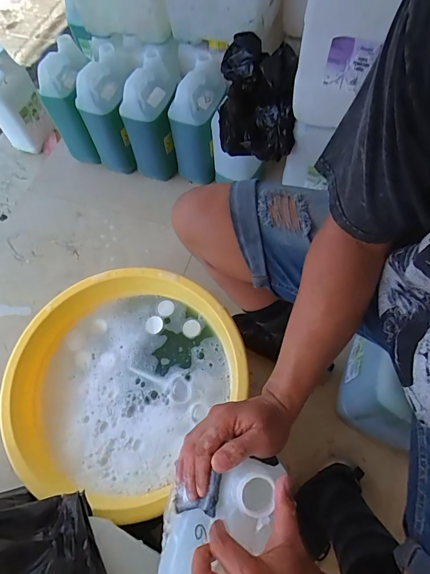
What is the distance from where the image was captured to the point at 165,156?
1.083 meters

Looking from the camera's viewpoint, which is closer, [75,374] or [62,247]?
[75,374]

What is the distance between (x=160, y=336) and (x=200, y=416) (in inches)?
7.87

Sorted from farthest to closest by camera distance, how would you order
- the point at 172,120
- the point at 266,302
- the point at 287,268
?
the point at 172,120 → the point at 266,302 → the point at 287,268

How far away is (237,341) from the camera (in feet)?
2.439

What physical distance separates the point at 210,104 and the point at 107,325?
0.615 m

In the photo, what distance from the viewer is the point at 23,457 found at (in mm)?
712

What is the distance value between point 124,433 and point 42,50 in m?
2.298

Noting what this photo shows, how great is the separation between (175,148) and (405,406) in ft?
2.907

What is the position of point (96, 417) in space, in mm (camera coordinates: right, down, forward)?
(-251, 277, 765)

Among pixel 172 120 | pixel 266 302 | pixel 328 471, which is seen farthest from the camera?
pixel 172 120

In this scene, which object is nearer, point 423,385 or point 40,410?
point 423,385

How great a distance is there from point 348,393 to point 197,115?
0.742 meters

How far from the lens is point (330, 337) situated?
16.83 inches

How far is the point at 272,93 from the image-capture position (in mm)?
823

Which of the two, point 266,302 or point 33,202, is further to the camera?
point 33,202

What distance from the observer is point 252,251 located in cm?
54.4

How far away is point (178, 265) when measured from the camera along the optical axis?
1089mm

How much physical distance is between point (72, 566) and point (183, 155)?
38.21 inches

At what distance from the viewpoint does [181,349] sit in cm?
80.9

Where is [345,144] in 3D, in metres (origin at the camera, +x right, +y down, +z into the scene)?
(0.138, -0.151, 0.380)

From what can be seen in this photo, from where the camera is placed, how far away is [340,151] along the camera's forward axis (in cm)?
39.3

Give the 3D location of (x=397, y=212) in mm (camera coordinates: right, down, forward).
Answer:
(179, -74, 354)
